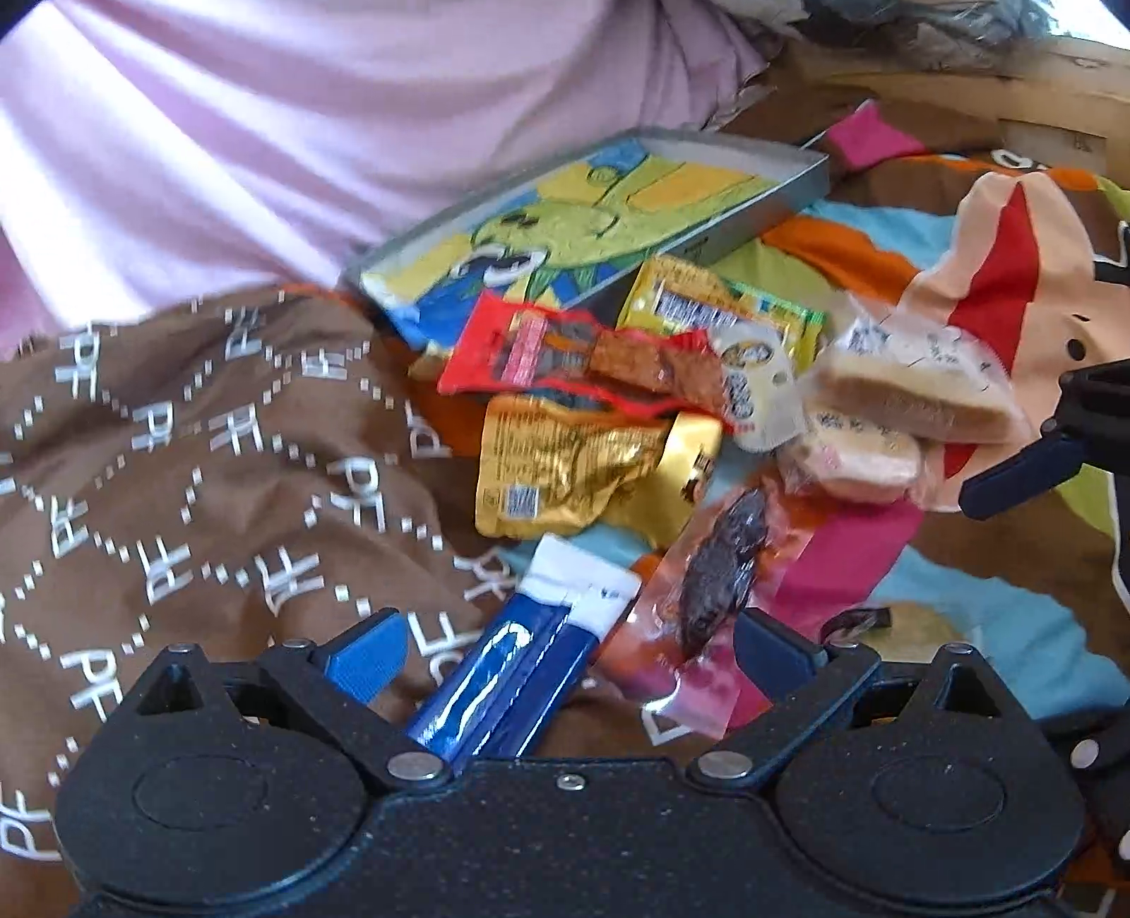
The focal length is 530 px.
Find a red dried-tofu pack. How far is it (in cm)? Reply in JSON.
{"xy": [512, 345], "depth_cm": 25.0}
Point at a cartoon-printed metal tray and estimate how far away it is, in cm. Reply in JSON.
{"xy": [566, 231], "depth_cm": 41.0}
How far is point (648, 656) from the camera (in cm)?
18.2
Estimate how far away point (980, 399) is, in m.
0.199
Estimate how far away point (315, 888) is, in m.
0.037
